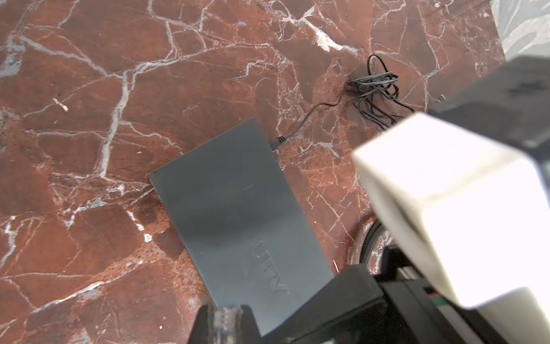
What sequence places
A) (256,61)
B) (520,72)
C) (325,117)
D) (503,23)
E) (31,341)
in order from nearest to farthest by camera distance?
(520,72) < (31,341) < (256,61) < (325,117) < (503,23)

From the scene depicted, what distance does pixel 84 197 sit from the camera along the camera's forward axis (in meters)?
0.183

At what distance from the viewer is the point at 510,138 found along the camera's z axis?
5.8 centimetres

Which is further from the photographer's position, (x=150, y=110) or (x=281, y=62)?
(x=281, y=62)

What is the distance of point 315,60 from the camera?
328 mm

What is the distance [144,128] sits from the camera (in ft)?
0.698

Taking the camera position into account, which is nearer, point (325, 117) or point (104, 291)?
point (104, 291)

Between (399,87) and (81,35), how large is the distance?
14.81 inches

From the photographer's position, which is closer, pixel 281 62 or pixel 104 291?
pixel 104 291

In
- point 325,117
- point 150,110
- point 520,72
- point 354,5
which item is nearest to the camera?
point 520,72

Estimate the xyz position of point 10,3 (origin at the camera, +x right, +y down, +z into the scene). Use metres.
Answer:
(-0.192, -0.115, 0.170)

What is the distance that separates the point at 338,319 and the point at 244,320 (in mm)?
53

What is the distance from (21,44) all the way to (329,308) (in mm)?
251

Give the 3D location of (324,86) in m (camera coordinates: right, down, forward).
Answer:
(0.052, -0.091, 0.329)

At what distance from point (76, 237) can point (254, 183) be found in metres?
0.137

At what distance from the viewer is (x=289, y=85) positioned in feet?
0.990

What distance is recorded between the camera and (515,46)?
2.090 feet

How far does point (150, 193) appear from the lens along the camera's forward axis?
8.24 inches

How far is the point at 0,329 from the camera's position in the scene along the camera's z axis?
0.490 feet

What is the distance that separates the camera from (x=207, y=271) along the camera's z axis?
7.97 inches

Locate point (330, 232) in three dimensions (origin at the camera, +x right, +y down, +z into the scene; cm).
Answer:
(5.4, 5.7, 30.5)

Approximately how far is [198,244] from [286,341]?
102mm

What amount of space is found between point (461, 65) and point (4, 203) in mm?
604
